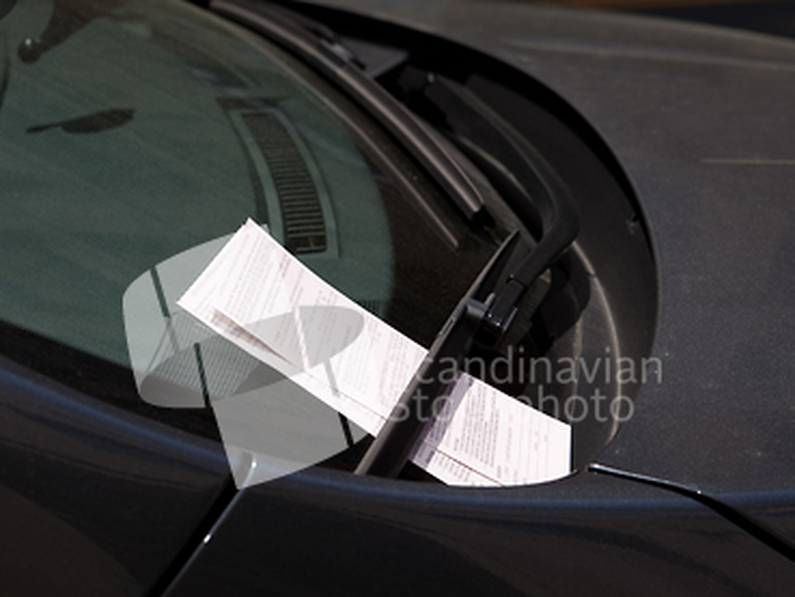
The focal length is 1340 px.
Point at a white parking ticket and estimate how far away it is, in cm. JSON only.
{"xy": [367, 367], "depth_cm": 67.8}
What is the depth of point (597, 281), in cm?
86.6
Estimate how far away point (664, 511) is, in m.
0.618
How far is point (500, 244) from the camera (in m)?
0.793
